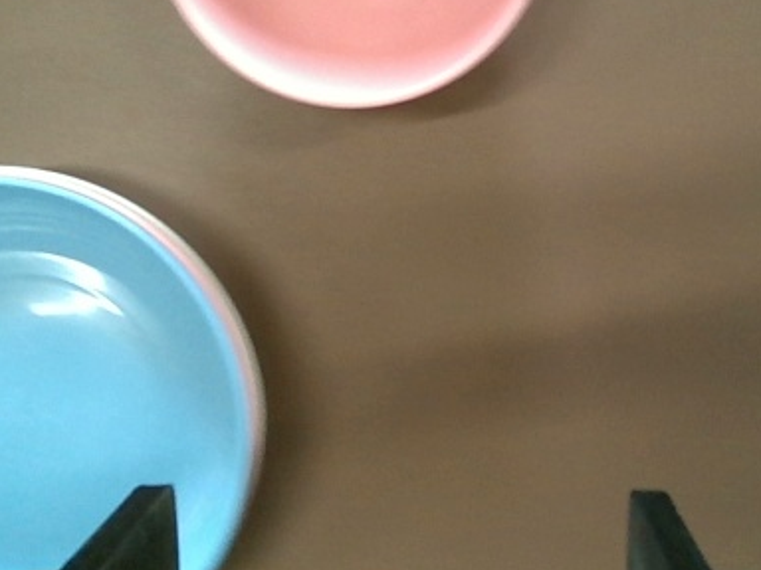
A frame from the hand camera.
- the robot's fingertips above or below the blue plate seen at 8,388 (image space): below
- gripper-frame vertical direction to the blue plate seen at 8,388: down
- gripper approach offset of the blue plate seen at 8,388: 16.2 centimeters
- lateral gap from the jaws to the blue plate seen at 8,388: left: 18.1 centimeters
